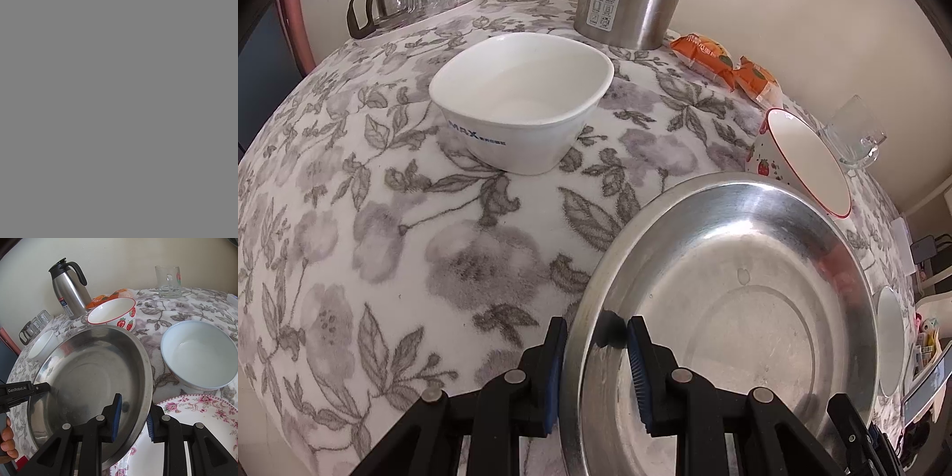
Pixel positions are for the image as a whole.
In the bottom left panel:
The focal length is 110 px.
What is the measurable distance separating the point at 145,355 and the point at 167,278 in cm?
29.5

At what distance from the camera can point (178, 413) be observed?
11.4 cm

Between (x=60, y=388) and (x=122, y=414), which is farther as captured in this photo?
(x=60, y=388)

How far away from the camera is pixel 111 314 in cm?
29.1

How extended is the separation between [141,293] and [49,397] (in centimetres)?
46.3

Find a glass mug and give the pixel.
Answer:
(169, 282)

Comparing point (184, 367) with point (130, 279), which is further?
point (130, 279)

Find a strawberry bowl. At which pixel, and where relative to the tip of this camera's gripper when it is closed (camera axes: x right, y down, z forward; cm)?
(114,313), offset (-2.8, -16.6, 16.4)

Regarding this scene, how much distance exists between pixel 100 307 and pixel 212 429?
1.110 feet

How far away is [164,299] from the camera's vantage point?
0.317 m

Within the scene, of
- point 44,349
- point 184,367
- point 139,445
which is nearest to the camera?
point 139,445

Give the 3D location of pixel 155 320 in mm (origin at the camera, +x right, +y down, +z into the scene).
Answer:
(87, -91, 254)

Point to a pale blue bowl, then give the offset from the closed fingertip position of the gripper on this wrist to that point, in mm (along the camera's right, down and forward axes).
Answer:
[200, 355], offset (108, -53, 13)

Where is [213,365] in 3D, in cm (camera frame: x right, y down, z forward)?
(13.7, 1.0, 12.1)

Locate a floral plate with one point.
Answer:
(202, 421)

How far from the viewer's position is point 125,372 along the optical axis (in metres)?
0.157

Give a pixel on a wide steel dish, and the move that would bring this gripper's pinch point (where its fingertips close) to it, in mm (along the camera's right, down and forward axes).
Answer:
(92, 375), offset (-58, -18, 54)

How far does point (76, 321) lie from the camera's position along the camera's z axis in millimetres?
385

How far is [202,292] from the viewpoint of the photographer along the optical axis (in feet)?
0.984

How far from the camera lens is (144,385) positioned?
0.103 m

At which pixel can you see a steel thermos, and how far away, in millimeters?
(69, 291), 356 millimeters

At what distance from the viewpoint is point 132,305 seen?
23.3cm

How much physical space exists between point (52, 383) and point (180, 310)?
1.178 feet
